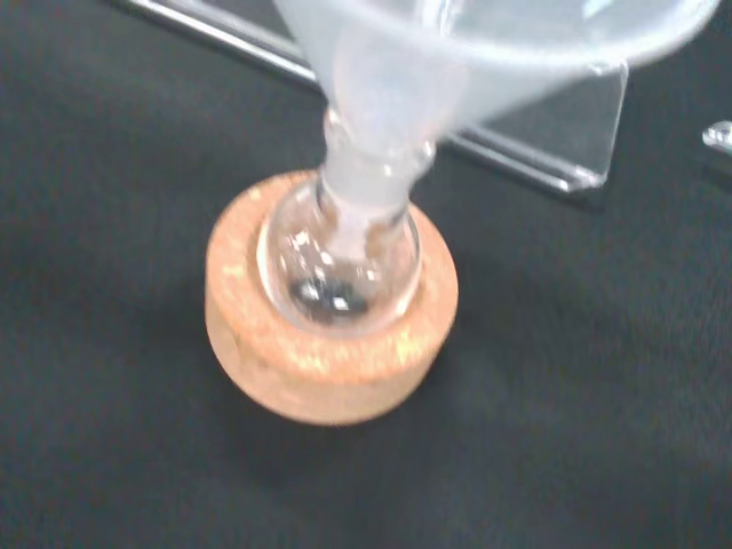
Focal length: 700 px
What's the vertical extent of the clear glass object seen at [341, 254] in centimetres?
8.5
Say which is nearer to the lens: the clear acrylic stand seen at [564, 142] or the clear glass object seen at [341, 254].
clear glass object
